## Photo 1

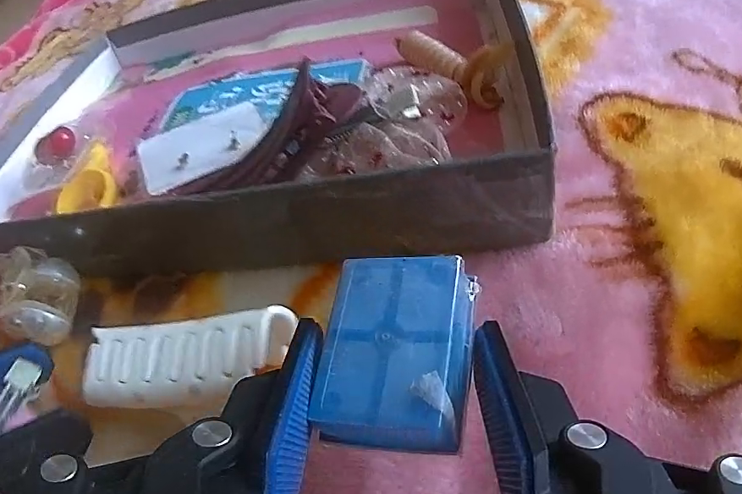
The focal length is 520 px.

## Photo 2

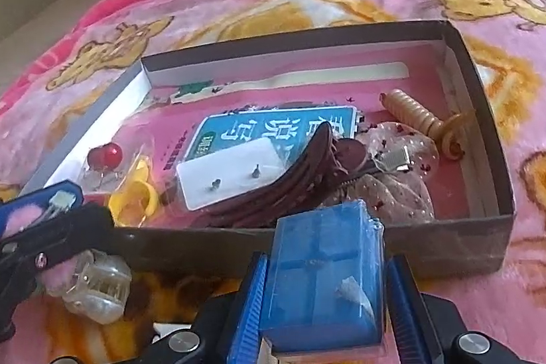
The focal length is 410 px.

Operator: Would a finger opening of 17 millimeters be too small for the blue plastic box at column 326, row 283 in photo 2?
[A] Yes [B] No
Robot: [A]
